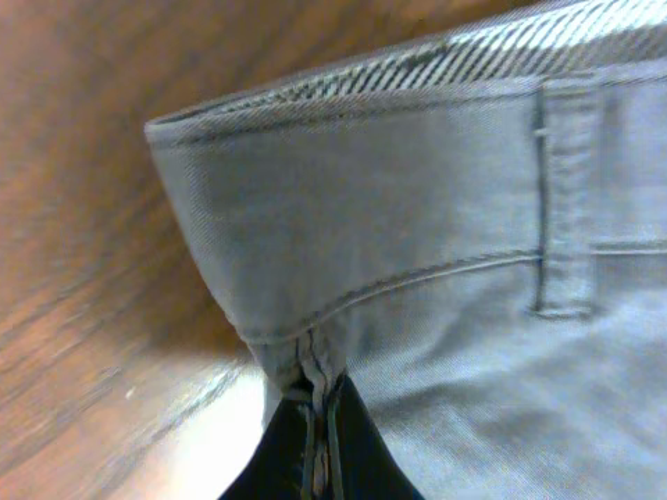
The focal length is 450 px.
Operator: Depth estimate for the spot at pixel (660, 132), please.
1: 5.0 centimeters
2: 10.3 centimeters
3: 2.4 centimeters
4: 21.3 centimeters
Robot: 2
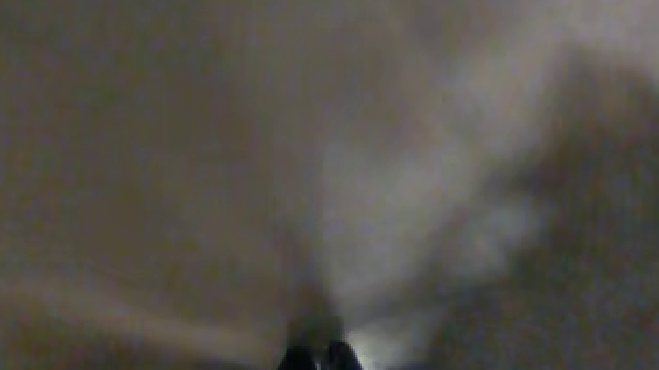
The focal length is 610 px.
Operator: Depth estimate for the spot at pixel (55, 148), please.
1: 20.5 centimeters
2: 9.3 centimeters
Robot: 2
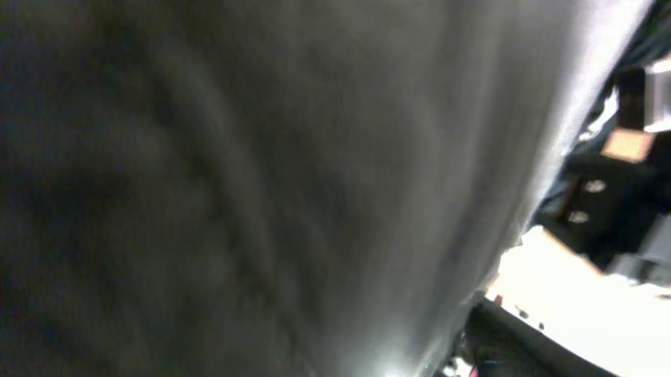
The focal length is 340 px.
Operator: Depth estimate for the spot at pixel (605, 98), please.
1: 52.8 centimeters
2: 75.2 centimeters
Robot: 1
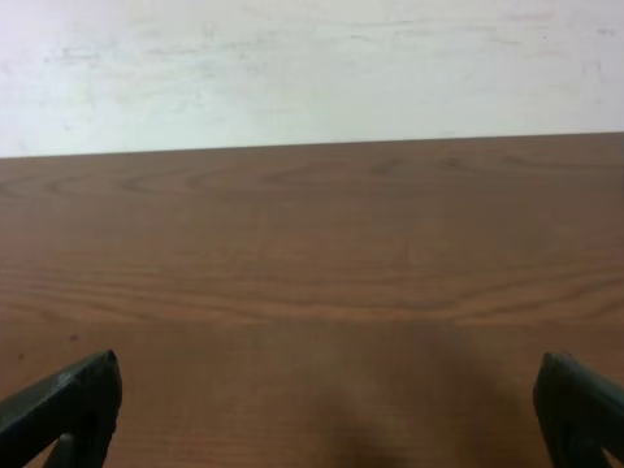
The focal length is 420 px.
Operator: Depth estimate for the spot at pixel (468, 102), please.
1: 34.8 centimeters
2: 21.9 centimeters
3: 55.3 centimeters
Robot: 3
